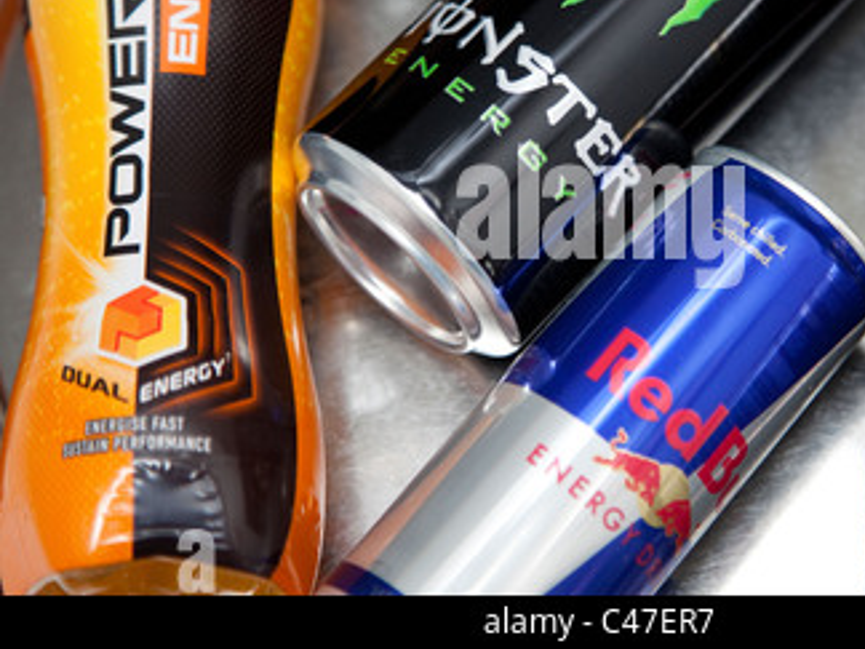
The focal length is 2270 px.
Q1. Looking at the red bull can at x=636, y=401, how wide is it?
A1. Close to 2.1 inches.

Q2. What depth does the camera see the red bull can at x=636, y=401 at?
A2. The red bull can at x=636, y=401 sits about 18.5 inches away.

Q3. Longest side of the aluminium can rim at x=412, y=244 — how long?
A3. Maybe 2.5 inches.

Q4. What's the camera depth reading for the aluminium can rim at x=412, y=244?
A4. Roughly 19.4 inches from the viewpoint.

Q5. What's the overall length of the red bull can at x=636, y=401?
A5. Roughly 5.2 inches.

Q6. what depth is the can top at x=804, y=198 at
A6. Depth: 19.2 inches.

